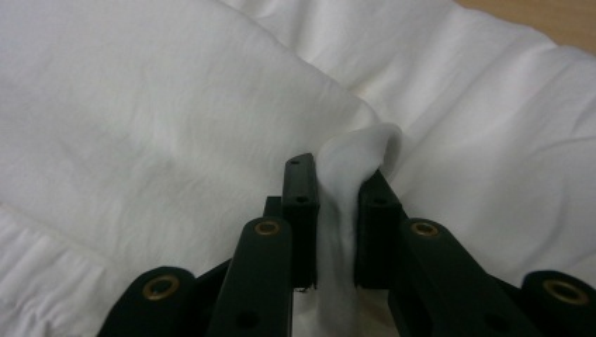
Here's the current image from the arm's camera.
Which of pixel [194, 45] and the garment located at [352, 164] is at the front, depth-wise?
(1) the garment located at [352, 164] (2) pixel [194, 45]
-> 1
